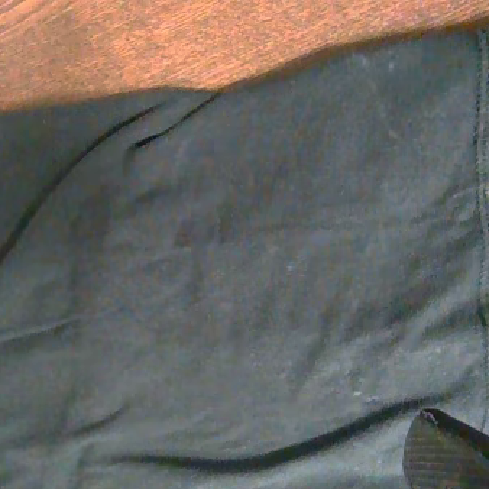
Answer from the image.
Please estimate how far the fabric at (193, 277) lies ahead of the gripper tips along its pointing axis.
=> 14.4 cm in the pointing direction.
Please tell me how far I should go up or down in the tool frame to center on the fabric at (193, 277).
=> It's 3.8 cm down in the gripper's frame.
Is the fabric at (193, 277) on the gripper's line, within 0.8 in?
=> no
